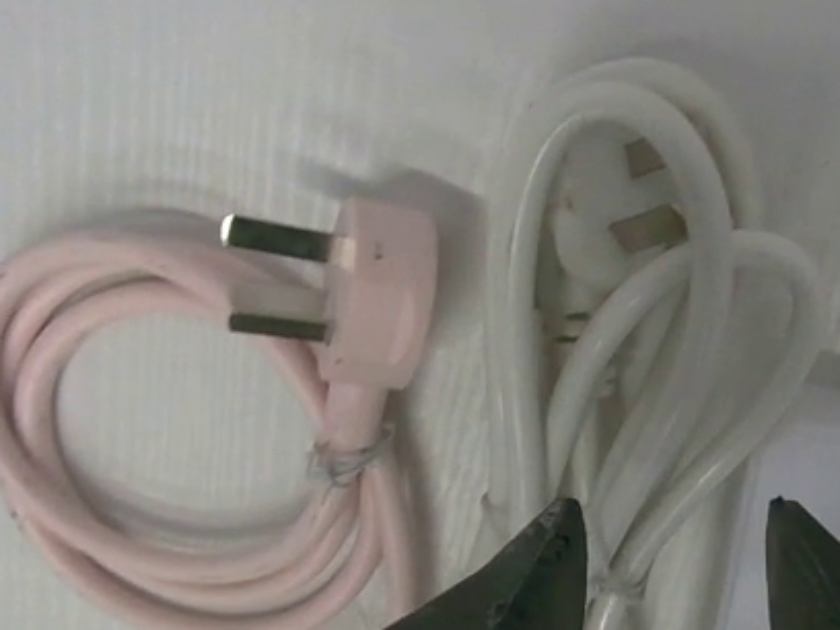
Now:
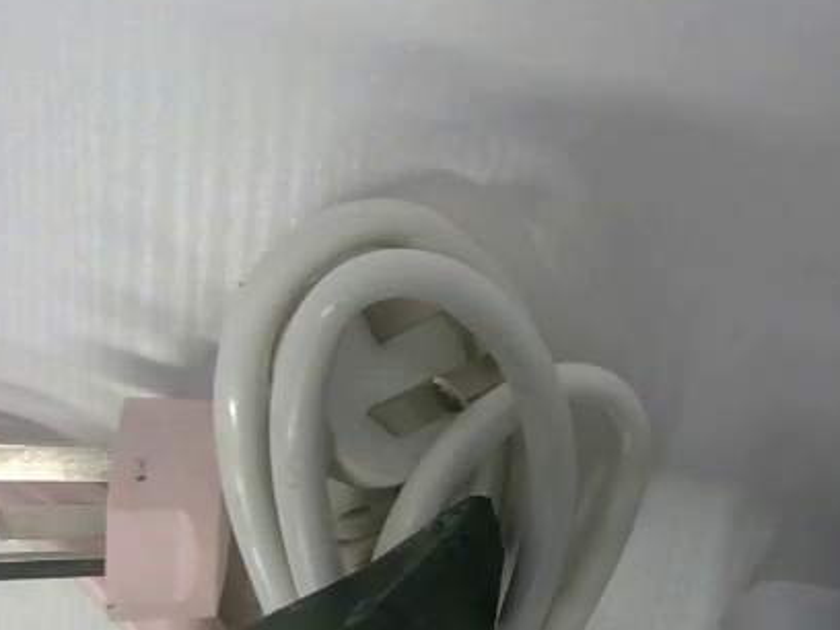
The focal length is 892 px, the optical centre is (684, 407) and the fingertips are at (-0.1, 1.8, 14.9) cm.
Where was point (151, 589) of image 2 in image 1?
[373, 350]
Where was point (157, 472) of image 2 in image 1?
[391, 253]
